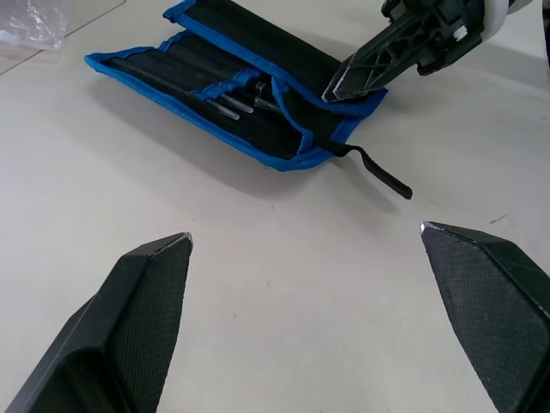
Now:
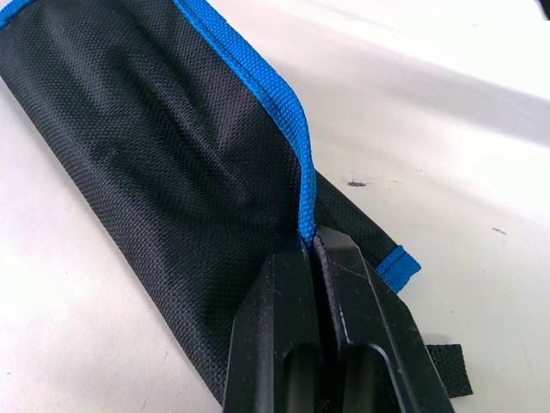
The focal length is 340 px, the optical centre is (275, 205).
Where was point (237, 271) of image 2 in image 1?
[294, 106]
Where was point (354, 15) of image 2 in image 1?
out of view
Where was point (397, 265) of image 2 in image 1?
[359, 110]
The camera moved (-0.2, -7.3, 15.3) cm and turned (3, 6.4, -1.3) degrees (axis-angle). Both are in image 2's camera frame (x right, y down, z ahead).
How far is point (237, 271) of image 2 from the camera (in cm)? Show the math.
In image 1: (294, 106)
Lens distortion: small
With the camera's turn undone = (294, 106) rotated by (-3, -6.4, 1.3) degrees = (258, 125)
Shift in y = 125 - 271 = -146 px
Pixels from centre = 125 - 205 = -80 px
Depth = (focal length * move down - pixels from centre * move ahead) / shift = (340 * (-7.3) - (-80) * 15.3) / (-146) = (-2482 - (-1224)) / (-146) = -1258 / (-146) = 8.6 cm
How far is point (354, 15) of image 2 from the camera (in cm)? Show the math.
In image 1: out of view, so can't triangulate
Estimated depth ≈ 22.6 cm
